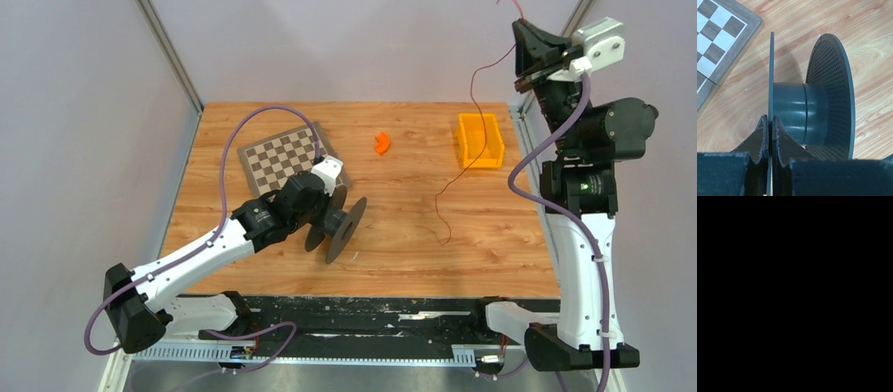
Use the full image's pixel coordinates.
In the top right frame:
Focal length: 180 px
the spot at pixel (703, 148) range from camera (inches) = 12.4
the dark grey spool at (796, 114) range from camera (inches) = 7.5
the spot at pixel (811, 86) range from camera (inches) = 8.2
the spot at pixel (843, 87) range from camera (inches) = 6.5
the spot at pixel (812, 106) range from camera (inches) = 7.7
